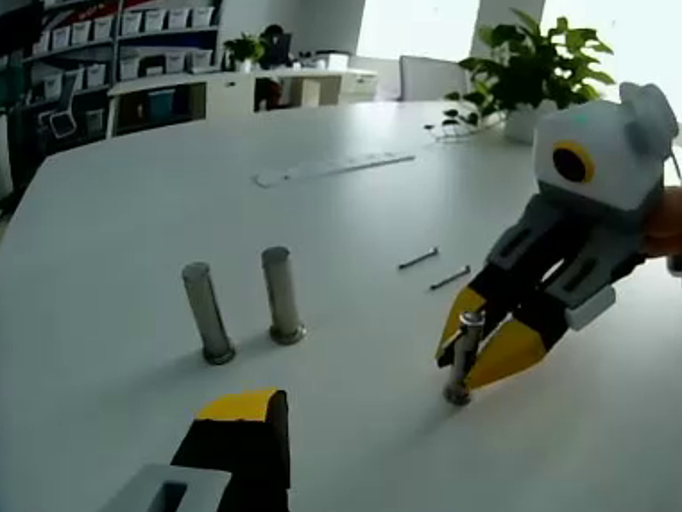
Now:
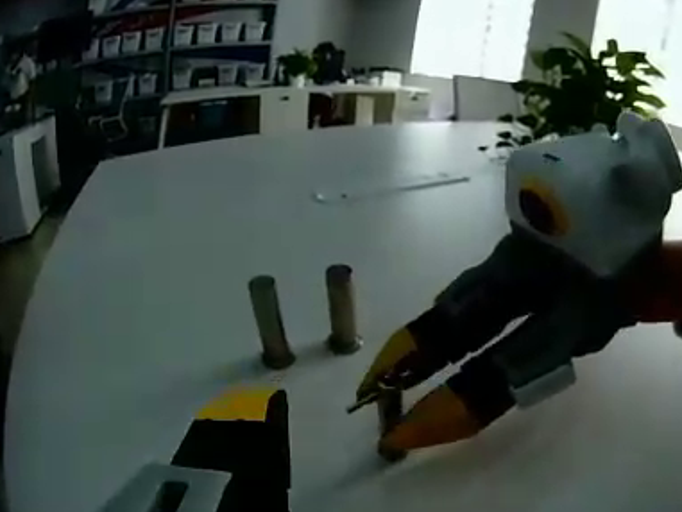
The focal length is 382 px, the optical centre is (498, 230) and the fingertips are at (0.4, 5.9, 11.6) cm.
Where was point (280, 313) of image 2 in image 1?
[217, 304]
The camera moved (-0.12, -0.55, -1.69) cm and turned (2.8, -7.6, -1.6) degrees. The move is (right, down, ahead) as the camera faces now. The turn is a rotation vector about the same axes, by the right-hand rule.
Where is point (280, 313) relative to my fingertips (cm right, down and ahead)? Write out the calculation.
Match in image 1: (217, 304)
Lens distortion: too large to triangulate
Depth by eye ≈ 21.8 cm
Right of the camera ≈ -14.4 cm
Down from the camera ≈ 5.5 cm
Offset = (right, down, depth) - fingertips = (-14.4, 5.5, 21.8) - (0.4, 5.9, 11.6) = (-14.8, -0.4, 10.2) cm
If I closed now, would that point be between the fingertips? no
